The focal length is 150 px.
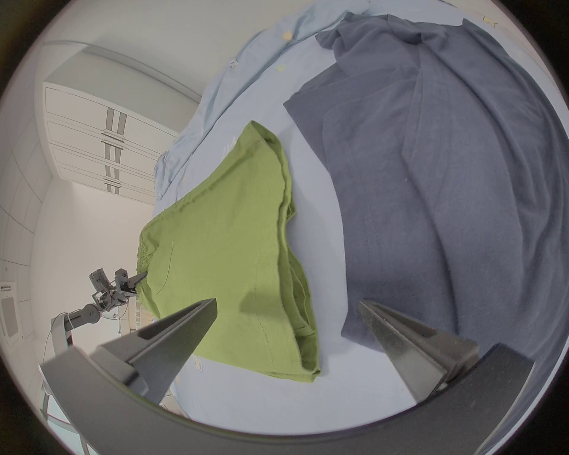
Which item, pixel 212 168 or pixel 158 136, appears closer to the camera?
pixel 212 168

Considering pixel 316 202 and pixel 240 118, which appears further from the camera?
pixel 240 118

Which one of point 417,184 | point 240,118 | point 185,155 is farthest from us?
point 185,155

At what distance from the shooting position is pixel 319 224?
4.81 inches

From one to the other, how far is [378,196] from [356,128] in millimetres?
64

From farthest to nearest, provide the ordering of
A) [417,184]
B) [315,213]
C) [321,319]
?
[315,213]
[321,319]
[417,184]

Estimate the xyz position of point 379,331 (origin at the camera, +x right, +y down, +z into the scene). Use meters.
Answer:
(0.048, 0.052, 0.061)

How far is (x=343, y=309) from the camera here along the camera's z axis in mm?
95

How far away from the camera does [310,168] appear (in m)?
0.140

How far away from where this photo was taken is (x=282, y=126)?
0.592ft

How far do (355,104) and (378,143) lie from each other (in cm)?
5.2

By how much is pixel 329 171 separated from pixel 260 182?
7.4 centimetres

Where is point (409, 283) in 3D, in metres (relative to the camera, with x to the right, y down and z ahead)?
(0.070, 0.031, 0.068)

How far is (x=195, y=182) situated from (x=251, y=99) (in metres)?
0.242

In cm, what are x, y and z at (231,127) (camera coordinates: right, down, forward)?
(-12.0, -22.5, 29.7)

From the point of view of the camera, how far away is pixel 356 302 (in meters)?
0.088

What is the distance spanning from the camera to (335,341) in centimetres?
9.1

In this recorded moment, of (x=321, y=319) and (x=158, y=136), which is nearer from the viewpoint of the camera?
(x=321, y=319)

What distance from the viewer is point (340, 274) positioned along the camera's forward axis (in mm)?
103

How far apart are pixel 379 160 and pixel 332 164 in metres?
0.039

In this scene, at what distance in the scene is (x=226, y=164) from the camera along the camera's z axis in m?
0.191

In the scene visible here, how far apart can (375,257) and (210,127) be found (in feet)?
1.816

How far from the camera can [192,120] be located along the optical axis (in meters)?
0.460
